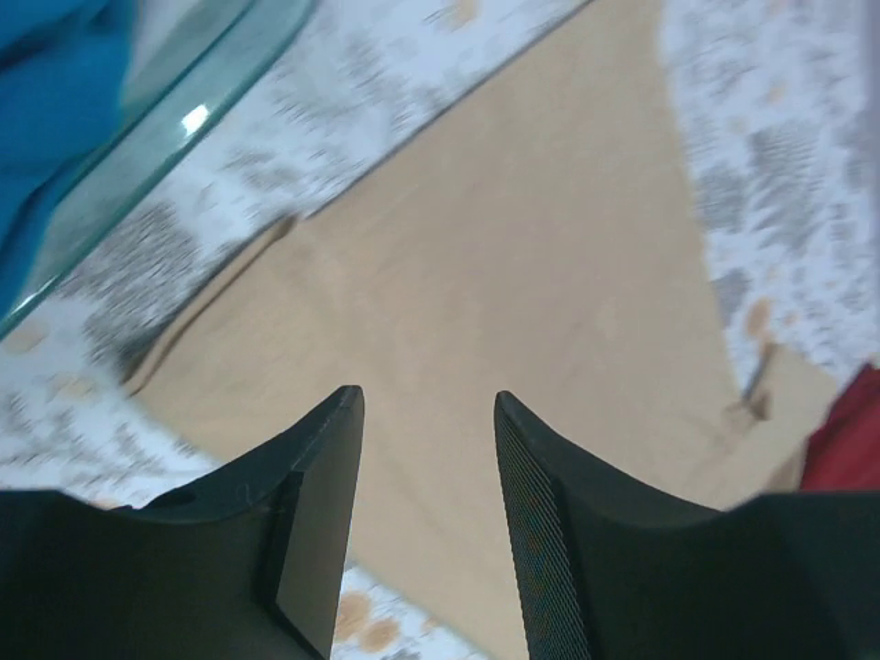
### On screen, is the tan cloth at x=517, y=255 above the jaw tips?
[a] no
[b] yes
[b]

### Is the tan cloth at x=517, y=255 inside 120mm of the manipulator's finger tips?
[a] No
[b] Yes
[a]

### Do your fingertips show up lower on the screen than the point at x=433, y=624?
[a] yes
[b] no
[b]

